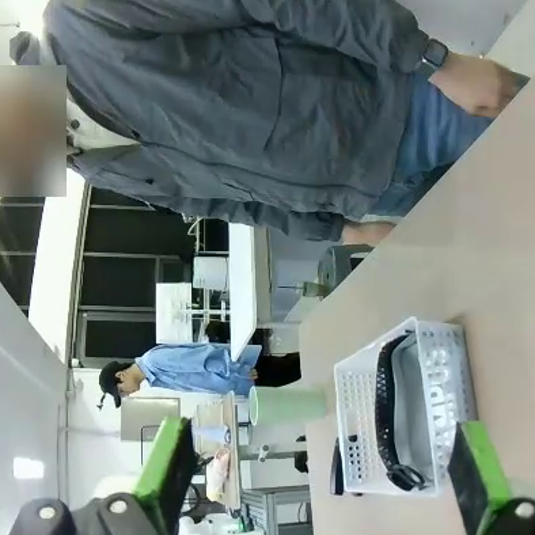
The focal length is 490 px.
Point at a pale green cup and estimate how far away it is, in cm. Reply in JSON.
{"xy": [284, 405], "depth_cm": 103.8}
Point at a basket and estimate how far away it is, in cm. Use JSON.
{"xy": [437, 403], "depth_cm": 53.0}
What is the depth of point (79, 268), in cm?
529.5
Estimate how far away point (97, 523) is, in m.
0.09
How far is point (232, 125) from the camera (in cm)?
66.5
